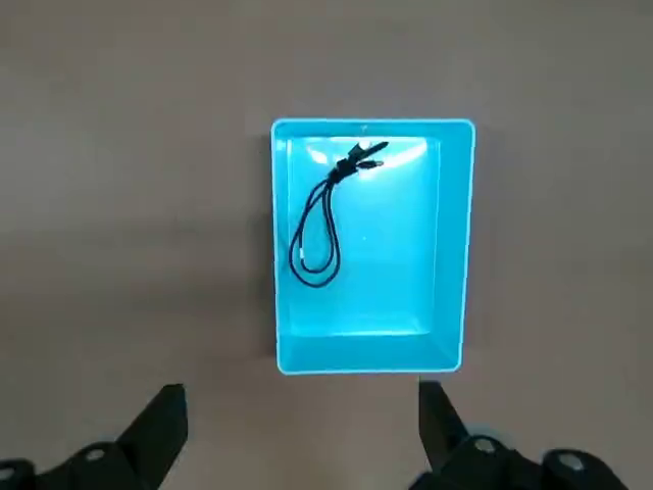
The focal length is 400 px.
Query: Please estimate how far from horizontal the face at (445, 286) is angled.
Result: 83°.
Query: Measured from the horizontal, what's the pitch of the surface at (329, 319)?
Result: 2°.
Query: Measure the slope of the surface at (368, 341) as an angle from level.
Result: 84°.
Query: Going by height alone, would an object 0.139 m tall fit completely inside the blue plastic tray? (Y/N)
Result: N.
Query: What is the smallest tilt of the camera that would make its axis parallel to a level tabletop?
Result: 80°.
